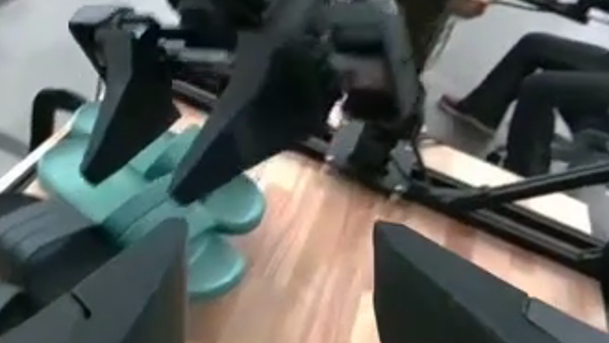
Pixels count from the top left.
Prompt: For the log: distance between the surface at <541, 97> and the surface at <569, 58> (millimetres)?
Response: ~310 millimetres

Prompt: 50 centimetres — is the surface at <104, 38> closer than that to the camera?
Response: yes

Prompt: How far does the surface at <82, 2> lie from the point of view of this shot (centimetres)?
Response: ~280.7 centimetres

